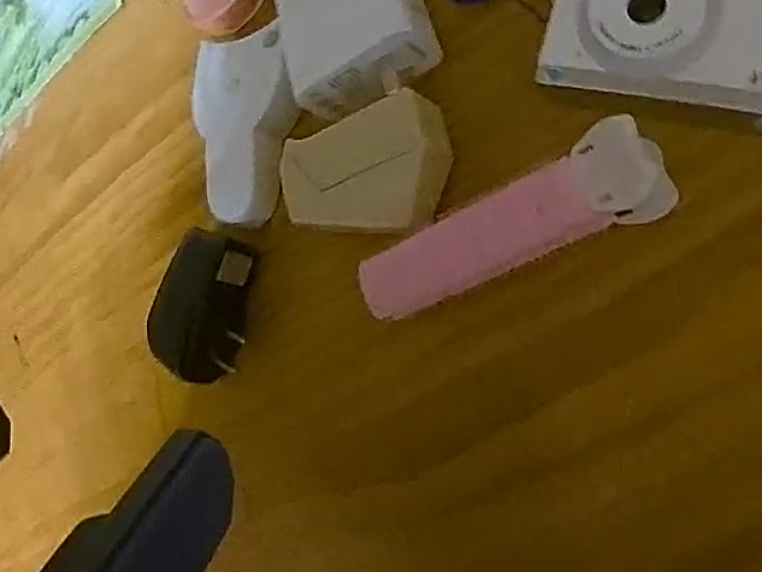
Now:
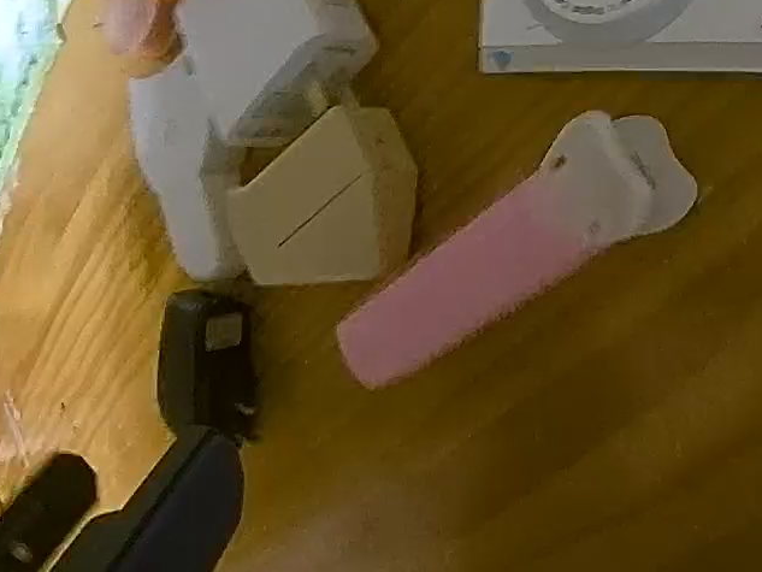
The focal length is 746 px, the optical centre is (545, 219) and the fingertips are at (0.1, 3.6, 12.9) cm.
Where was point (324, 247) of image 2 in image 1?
[365, 198]
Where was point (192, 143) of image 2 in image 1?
[253, 103]
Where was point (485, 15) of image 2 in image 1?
[547, 40]
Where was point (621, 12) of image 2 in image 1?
[653, 53]
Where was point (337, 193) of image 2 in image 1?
[392, 155]
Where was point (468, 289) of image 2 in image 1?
[492, 240]
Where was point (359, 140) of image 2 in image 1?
[419, 117]
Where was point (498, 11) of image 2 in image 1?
[558, 39]
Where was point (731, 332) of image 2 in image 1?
[686, 313]
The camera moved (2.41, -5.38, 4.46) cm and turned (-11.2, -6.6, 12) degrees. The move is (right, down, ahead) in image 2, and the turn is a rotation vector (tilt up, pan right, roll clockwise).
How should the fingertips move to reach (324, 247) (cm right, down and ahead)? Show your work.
Same point in image 1: (365, 198)
Lens distortion: small
Without the rotation = (365, 198) rotated by (11.2, 6.6, -12) degrees = (435, 82)
Disparity in y = 82 - 247 = -165 px
Pixels from centre = 82 - 219 = -137 px
Depth = (focal length * move down - pixels from centre * move ahead) / disparity = (746 * (-5.38) - (-137) * 4.46) / (-165) = (-4013.48 - (-611.02)) / (-165) = -3402.46 / (-165) = 20.6 cm
Right of the camera: about -6.3 cm
Down from the camera: about 0.8 cm
Offset = (right, down, depth) - fingertips = (-6.3, 0.8, 20.6) - (0.1, 3.6, 12.9) = (-6.4, -2.8, 7.7) cm
Between the fingers? no
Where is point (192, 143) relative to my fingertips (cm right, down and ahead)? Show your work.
Same point in image 1: (253, 103)
Lens distortion: large, but it has little effect on this depth
Without the rotation = (253, 103) rotated by (11.2, 6.6, -12) degrees = (305, 12)
Disparity in y = 12 - 143 = -131 px
Pixels from centre = 12 - 219 = -207 px
Depth = (focal length * move down - pixels from centre * move ahead) / disparity = (746 * (-5.38) - (-207) * 4.46) / (-131) = (-4013.48 - (-923.22)) / (-131) = -3090.26 / (-131) = 23.6 cm
Right of the camera: about -12.2 cm
Down from the camera: about -2.6 cm
Offset = (right, down, depth) - fingertips = (-12.2, -2.6, 23.6) - (0.1, 3.6, 12.9) = (-12.3, -6.2, 10.7) cm
Between the fingers? no
